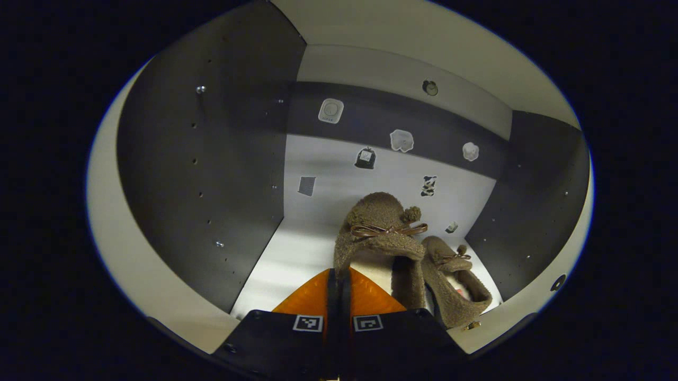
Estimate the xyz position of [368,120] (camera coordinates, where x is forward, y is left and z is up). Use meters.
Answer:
(0.295, -0.058, 0.158)

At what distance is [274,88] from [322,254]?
34.0 centimetres

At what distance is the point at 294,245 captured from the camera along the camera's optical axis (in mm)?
322

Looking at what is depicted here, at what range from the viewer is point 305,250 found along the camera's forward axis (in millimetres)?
321

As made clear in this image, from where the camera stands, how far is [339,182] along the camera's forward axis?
0.367m

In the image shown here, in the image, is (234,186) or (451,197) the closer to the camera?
(234,186)

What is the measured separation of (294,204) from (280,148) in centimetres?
17.0

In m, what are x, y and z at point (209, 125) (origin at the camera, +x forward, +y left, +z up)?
(0.094, 0.100, 0.060)

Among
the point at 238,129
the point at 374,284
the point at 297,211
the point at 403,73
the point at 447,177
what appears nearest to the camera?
the point at 374,284

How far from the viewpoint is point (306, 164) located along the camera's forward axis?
0.349 meters

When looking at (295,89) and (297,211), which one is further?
(297,211)

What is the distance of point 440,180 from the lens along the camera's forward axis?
1.114ft

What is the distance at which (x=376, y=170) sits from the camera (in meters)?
0.345

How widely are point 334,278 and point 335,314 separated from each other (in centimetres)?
4.9

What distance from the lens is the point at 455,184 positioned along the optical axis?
34.0 cm

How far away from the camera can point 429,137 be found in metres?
0.297

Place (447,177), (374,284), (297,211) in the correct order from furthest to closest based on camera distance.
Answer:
(297,211) → (447,177) → (374,284)

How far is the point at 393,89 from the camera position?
0.843ft

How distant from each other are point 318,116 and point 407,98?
0.594 ft

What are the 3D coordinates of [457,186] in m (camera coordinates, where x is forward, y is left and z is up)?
(0.342, -0.293, 0.017)

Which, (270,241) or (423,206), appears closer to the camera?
(270,241)

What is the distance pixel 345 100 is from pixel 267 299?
413 millimetres

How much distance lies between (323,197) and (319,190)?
2.3 cm
